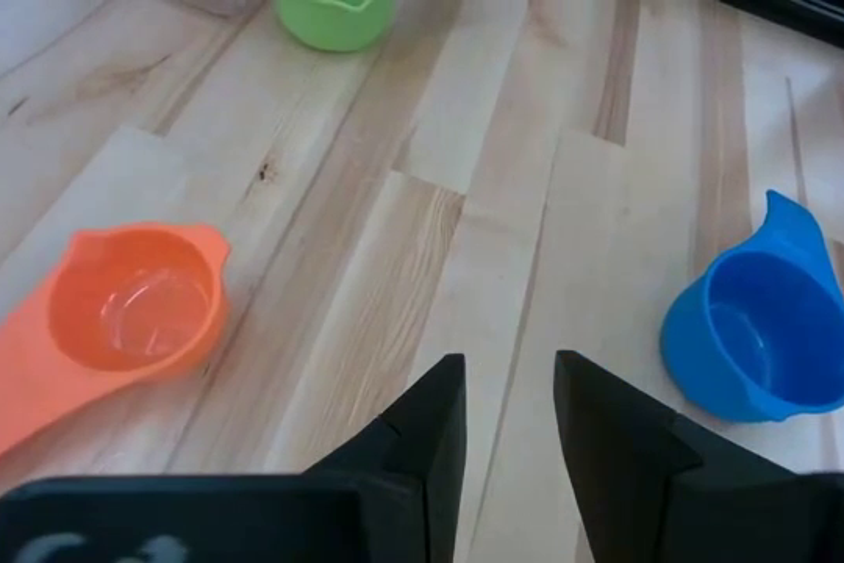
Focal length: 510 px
With the green cup near x=335, y=24 as reference, answer right or left: where is the small orange plastic cup near x=116, y=326 in the image?
left
Looking at the picture, is the small orange plastic cup near x=116, y=326 down or up from the green cup near x=335, y=24? Just say which.
down
i'm wondering: would 30 cm forward take the fingertips past the green cup near x=335, y=24? Return a boolean.
True
